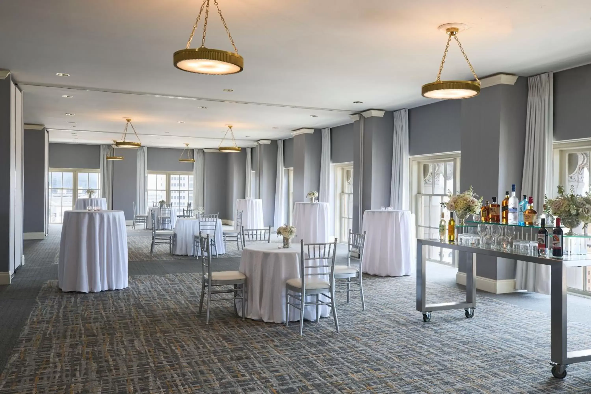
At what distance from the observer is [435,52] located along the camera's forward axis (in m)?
5.99

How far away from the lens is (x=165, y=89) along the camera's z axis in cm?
844

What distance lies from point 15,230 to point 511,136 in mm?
7937

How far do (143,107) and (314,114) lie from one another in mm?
3736

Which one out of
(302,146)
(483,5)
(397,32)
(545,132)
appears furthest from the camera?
(302,146)

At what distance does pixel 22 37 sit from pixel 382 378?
532 centimetres

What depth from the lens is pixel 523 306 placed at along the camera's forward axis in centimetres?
621

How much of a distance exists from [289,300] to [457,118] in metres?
5.19

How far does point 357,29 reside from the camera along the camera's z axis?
16.9 feet

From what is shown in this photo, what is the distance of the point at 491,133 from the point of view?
7078 millimetres

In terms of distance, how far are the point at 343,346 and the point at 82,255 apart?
13.0 feet

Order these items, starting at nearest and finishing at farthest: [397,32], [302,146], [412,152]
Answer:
[397,32], [412,152], [302,146]

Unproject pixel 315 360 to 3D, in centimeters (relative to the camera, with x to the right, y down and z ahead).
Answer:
(18, 141, 417)

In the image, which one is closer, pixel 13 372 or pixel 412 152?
pixel 13 372

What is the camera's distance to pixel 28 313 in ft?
18.3

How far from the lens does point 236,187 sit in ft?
64.0

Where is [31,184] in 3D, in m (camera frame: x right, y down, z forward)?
(-7.36, -0.34, 13.51)

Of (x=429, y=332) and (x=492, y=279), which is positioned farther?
(x=492, y=279)

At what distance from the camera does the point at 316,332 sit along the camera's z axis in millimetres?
5004

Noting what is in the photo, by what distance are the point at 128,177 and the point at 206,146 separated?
131 inches

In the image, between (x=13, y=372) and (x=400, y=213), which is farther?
(x=400, y=213)

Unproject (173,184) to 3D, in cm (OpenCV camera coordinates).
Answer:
(-517, -52, 2047)

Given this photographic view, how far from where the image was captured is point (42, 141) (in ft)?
44.4
